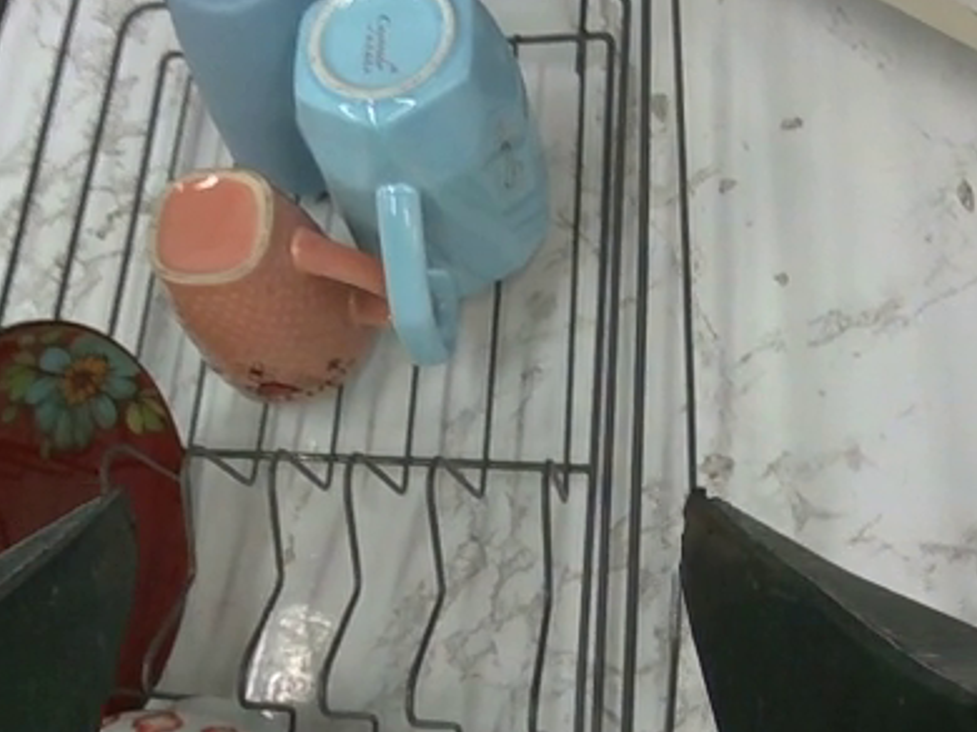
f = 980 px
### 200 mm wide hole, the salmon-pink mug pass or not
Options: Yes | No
Yes

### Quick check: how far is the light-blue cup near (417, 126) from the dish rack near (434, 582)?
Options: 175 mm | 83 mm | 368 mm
175 mm

